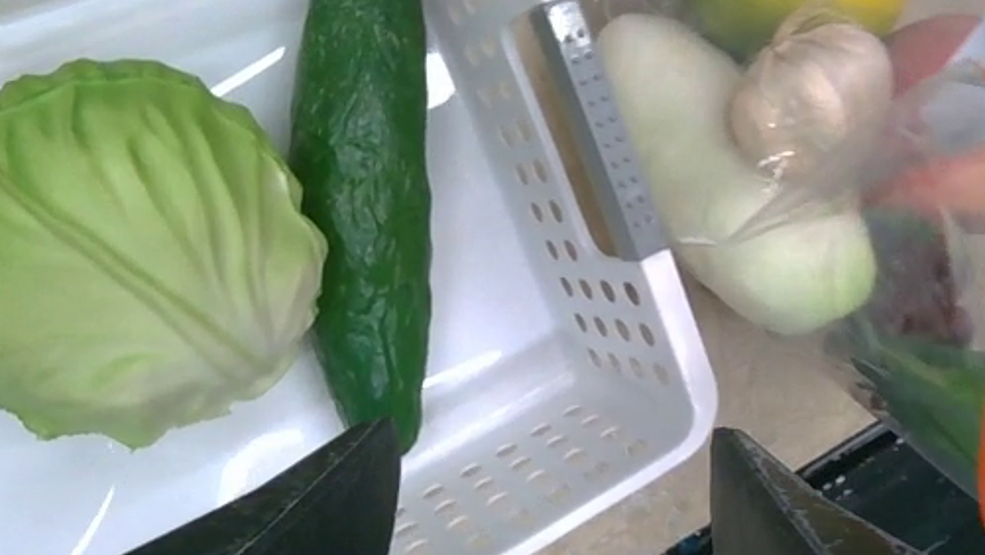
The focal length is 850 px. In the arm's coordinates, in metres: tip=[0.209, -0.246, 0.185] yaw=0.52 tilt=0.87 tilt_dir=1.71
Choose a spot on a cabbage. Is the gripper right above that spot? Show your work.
Cabbage: pixel (113, 246)
Spot straight below the gripper: (396, 351)
Error right in the image ≈ -0.075 m
Error up in the image ≈ 0.032 m
Image right, in the arm's axes = (cos(yaw), sin(yaw)) = (cos(0.52), sin(0.52)) = (0.868, 0.497)
Image up, in the arm's axes = (-sin(yaw), cos(yaw)) = (-0.497, 0.868)
Move = error right × image right + error up × image up = -0.075 × (0.868, 0.497) + 0.032 × (-0.497, 0.868) = (-0.081, -0.009) m
Target = tip + move = (0.209, -0.246) + (-0.081, -0.009) = (0.128, -0.255) m
Length of the move = √((-0.081)² + (-0.009)²) = 0.081 m
Lined up (within 0.02 m)? 0.081 ≥ 0.02, so no
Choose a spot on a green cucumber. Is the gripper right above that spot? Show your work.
Green cucumber: pixel (360, 73)
Spot straight below the gripper: (396, 351)
Error right in the image ≈ -0.013 m
Error up in the image ≈ 0.087 m
Image right, in the arm's axes = (cos(yaw), sin(yaw)) = (cos(0.52), sin(0.52)) = (0.868, 0.497)
Image up, in the arm's axes = (-sin(yaw), cos(yaw)) = (-0.497, 0.868)
Move = error right × image right + error up × image up = -0.013 × (0.868, 0.497) + 0.087 × (-0.497, 0.868) = (-0.055, 0.069) m
Target = tip + move = (0.209, -0.246) + (-0.055, 0.069) = (0.154, -0.177) m
Length of the move = √((-0.055)² + 0.069²) = 0.088 m
Lined up (within 0.02 m)? 0.088 ≥ 0.02, so no
